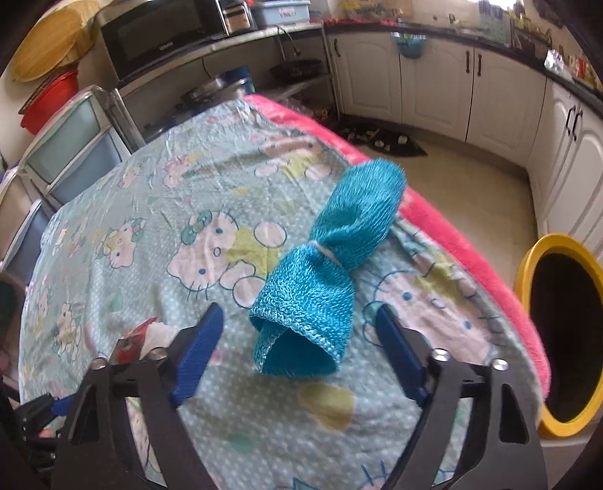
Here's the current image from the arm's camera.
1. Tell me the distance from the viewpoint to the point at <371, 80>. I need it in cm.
About 104.1 centimetres
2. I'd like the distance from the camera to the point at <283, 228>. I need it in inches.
About 7.9 inches
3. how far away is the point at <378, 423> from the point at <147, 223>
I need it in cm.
About 32.0 centimetres
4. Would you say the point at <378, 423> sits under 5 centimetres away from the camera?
No
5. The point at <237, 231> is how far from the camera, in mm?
About 209 millimetres
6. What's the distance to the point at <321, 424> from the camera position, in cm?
About 10.4 centimetres
